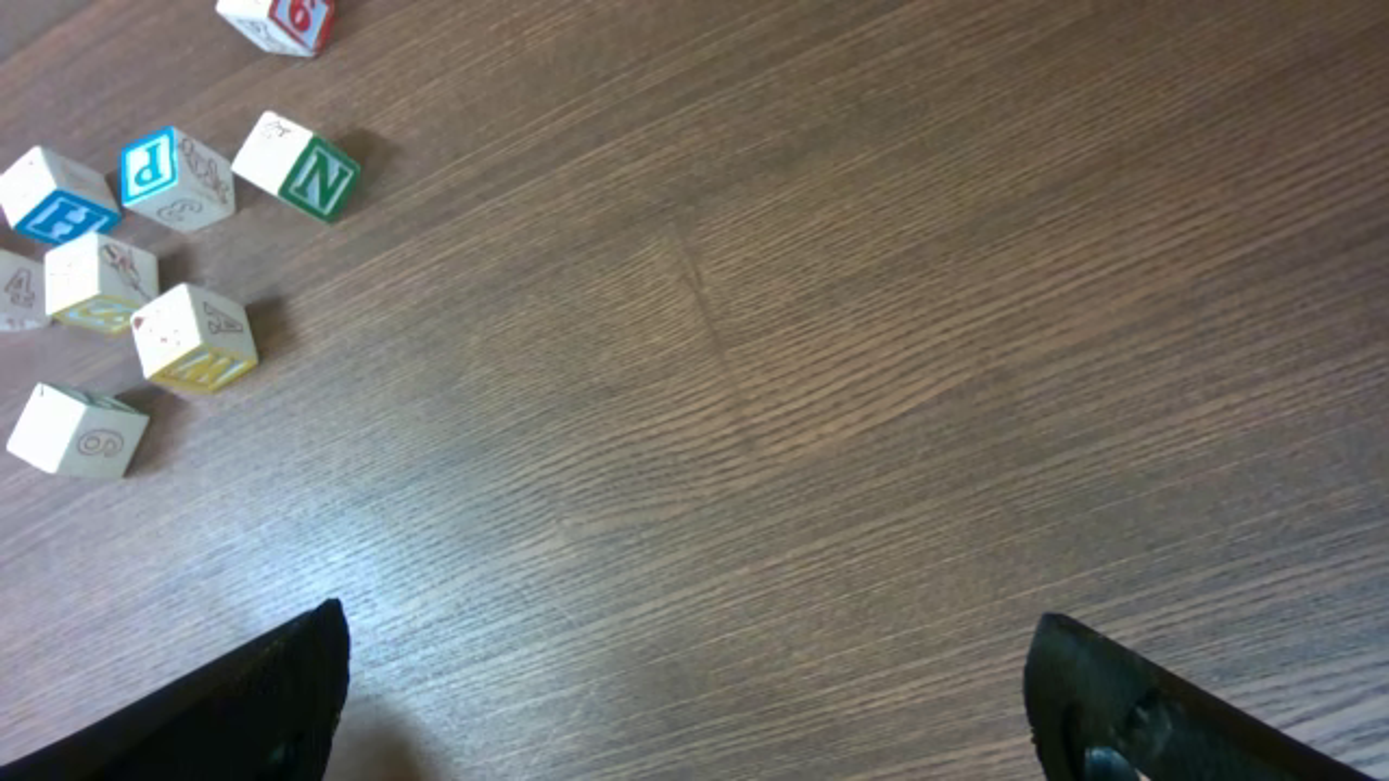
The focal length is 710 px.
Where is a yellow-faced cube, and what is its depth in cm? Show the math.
Position in the image: (196, 346)
Opposite edges: (179, 288), (209, 392)
Span in the image = √((209 − 179)² + (392 − 288)²) = 108 px
True span ≈ 4.5 cm
Distance = focal length × true span / span in the image = 710 × 4.5 / 108 = 29.6 cm
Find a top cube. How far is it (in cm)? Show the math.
Position in the image: (59, 207)
Opposite edges: (41, 240), (75, 163)
Span in the image = √((75 − 41)² + (240 − 163)²) = 84 px
True span ≈ 4.0 cm
Distance = focal length × true span / span in the image = 710 × 4.0 / 84 = 33.8 cm
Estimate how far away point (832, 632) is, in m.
0.22
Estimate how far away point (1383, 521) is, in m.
0.19
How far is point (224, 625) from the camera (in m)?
0.28
